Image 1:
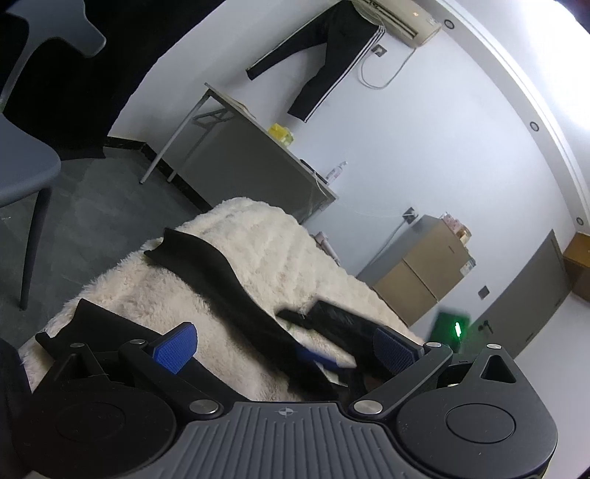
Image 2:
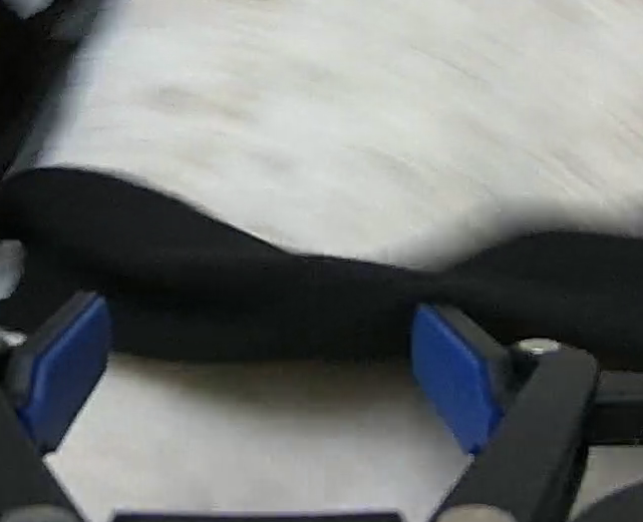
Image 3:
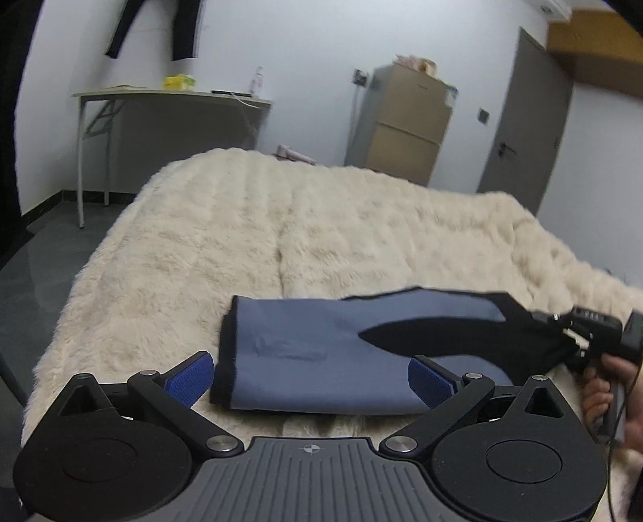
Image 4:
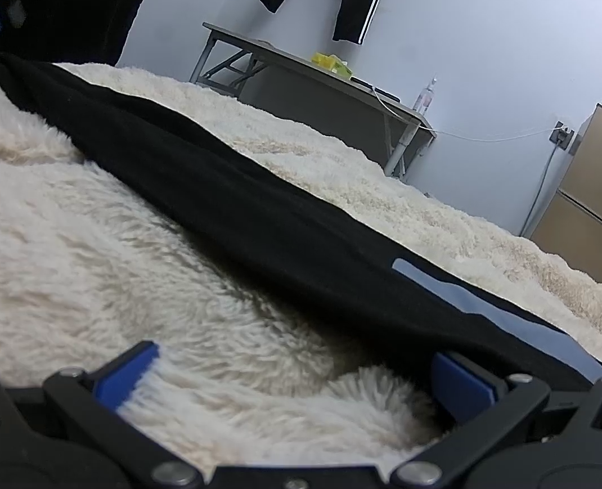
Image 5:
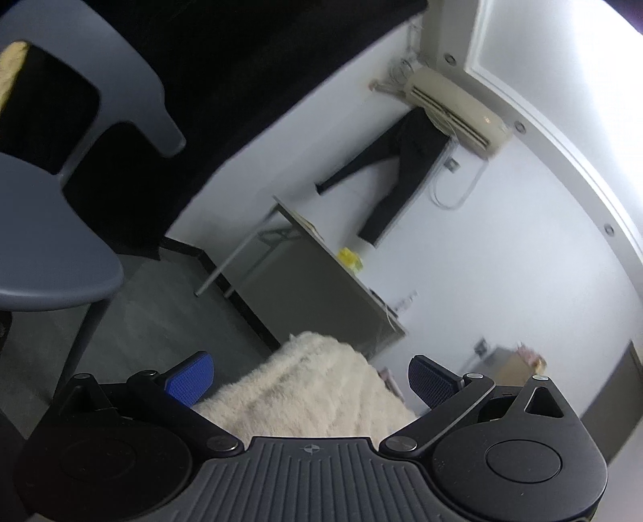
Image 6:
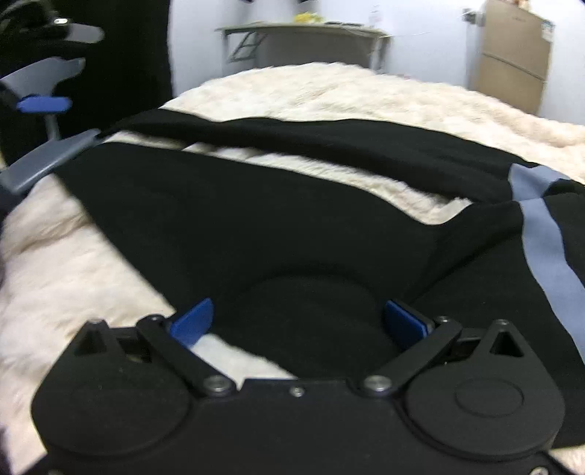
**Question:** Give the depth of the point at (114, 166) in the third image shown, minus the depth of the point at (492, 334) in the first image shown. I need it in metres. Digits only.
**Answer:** -0.39

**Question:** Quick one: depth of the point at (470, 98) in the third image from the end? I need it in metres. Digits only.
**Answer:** 1.59

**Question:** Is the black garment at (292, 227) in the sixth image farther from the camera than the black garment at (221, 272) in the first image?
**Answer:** no

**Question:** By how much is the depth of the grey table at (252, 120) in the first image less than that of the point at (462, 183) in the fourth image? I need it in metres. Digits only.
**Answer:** 0.32

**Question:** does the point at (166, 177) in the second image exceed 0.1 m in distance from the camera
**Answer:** yes

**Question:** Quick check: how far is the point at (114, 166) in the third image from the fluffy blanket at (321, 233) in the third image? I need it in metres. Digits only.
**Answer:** 1.69

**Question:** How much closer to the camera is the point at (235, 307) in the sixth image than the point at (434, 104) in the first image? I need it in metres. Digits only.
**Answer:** 1.37

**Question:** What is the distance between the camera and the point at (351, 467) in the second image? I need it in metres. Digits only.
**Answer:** 0.19

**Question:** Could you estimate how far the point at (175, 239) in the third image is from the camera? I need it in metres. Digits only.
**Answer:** 0.36

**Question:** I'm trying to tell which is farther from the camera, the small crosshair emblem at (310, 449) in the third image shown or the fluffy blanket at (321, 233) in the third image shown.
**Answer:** fluffy blanket

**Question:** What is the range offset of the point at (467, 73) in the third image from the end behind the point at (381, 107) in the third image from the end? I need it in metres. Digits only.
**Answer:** 0.24

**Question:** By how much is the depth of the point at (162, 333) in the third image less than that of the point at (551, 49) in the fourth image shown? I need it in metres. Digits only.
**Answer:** 1.17

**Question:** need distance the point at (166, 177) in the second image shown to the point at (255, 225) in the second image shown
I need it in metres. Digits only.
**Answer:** 0.05

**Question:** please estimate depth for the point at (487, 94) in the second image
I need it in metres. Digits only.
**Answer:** 0.25

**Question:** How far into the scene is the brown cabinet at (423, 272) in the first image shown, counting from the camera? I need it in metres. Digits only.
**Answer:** 1.44

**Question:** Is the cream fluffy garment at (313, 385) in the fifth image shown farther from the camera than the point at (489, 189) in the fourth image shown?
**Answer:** no

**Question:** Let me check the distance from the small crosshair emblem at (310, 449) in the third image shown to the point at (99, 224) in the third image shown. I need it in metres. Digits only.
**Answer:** 1.81

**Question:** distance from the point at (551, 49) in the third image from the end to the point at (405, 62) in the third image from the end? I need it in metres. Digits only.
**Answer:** 0.67

